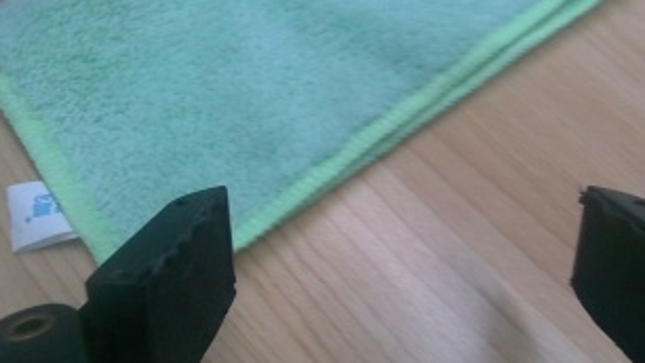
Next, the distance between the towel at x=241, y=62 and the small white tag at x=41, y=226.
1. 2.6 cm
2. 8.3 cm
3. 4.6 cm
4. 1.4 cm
2
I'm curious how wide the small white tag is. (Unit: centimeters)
1.5 cm
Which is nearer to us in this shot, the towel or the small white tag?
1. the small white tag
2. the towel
1
